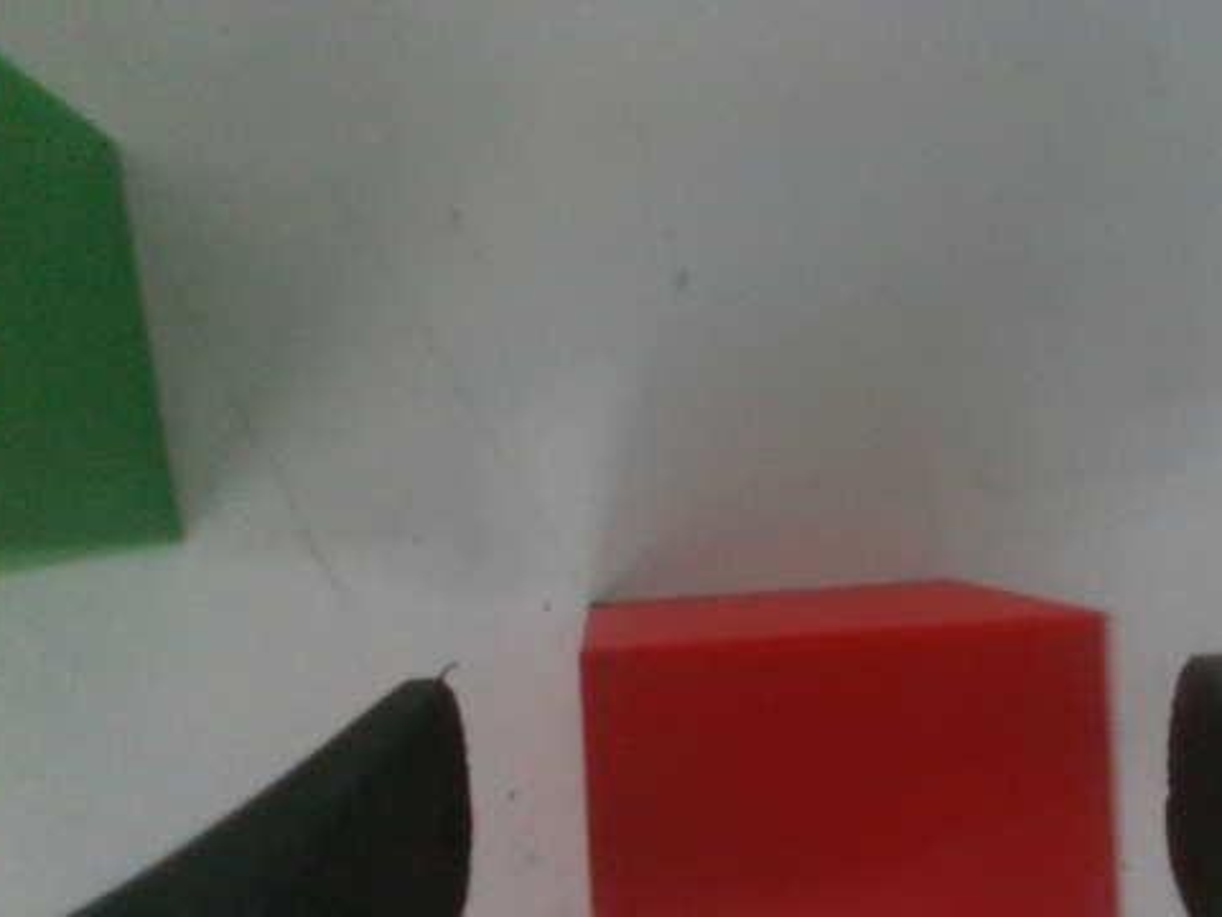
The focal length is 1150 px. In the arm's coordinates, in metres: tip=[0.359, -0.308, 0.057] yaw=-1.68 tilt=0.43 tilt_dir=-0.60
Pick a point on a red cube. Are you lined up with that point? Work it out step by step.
Red cube: at (843, 752)
Spot straight below the gripper: (816, 759)
Error right in the image ≈ 0.000 m
Error up in the image ≈ 0.003 m
Image right, in the arm's axes = (cos(yaw), sin(yaw)) = (cos(-1.68), sin(-1.68)) = (-0.109, -0.994)
Image up, in the arm's axes = (-sin(yaw), cos(yaw)) = (0.994, -0.109)
Move = error right × image right + error up × image up = 0.000 × (-0.109, -0.994) + 0.003 × (0.994, -0.109) = (0.003, 0.000) m
Target = tip + move = (0.359, -0.308) + (0.003, 0.000) = (0.362, -0.308) m
Length of the move = √(0.003² + 0.000²) = 0.003 m
Lined up (within 0.02 m)? 0.003 < 0.02, so yes
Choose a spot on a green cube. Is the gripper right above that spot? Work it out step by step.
Green cube: at (54, 332)
Spot straight below the gripper: (816, 759)
Error right in the image ≈ -0.078 m
Error up in the image ≈ 0.048 m
Image right, in the arm's axes = (cos(yaw), sin(yaw)) = (cos(-1.68), sin(-1.68)) = (-0.109, -0.994)
Image up, in the arm's axes = (-sin(yaw), cos(yaw)) = (0.994, -0.109)
Move = error right × image right + error up × image up = -0.078 × (-0.109, -0.994) + 0.048 × (0.994, -0.109) = (0.056, 0.072) m
Target = tip + move = (0.359, -0.308) + (0.056, 0.072) = (0.415, -0.236) m
Length of the move = √(0.056² + 0.072²) = 0.091 m
Lined up (within 0.02 m)? 0.091 ≥ 0.02, so no
